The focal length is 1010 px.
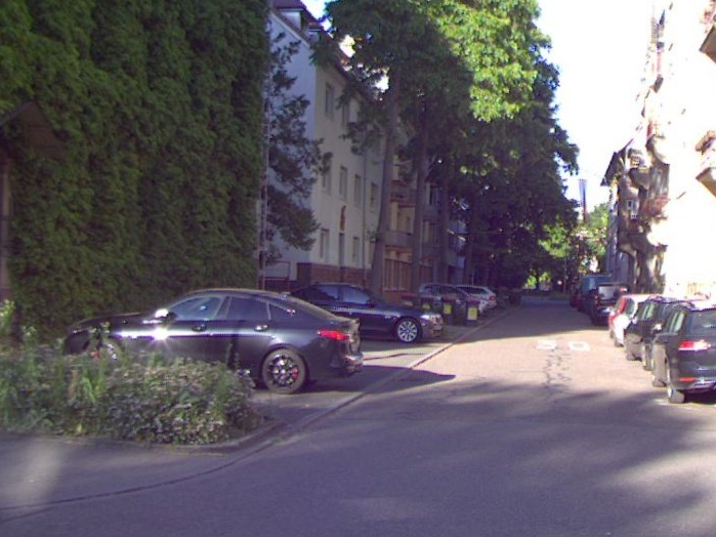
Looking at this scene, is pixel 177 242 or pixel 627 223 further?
pixel 627 223

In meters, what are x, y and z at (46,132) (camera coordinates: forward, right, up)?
(18.46, -5.43, 2.29)

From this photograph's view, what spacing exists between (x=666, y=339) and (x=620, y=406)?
213 centimetres

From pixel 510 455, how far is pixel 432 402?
157 inches

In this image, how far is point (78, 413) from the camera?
32.9ft

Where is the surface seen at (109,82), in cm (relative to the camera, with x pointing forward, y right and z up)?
(2163, -511, 371)

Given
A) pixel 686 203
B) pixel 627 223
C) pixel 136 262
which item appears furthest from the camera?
pixel 627 223

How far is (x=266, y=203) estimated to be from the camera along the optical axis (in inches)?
1390

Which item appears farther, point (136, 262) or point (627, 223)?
point (627, 223)

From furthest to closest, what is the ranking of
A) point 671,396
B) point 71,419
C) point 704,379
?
point 704,379
point 671,396
point 71,419

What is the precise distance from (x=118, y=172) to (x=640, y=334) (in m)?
11.8

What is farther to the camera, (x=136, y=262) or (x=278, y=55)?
(x=278, y=55)

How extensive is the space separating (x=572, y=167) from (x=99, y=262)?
5199cm

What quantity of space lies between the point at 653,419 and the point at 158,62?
53.6 ft

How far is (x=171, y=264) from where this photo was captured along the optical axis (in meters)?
25.5

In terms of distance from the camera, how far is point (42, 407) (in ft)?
32.6

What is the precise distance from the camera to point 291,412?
1152 cm

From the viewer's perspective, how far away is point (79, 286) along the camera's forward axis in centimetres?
2070

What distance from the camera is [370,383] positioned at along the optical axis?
48.1 ft

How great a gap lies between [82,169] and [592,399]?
12697 millimetres

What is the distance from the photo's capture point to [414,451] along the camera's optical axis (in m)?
8.87

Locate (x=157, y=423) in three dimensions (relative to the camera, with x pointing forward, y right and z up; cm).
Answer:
(976, -187, -141)

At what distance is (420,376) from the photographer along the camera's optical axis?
1561cm
